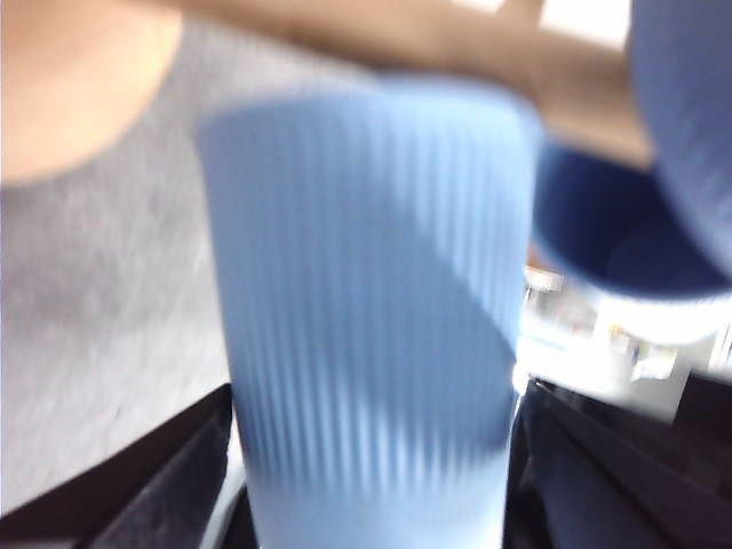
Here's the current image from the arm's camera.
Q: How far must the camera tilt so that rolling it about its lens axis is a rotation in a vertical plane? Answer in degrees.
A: ~9 degrees
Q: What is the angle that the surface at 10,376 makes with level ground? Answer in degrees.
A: ~0 degrees
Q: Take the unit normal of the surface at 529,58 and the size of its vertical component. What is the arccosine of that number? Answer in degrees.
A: ~75 degrees
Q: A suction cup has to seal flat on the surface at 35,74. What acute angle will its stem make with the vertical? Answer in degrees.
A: ~2 degrees
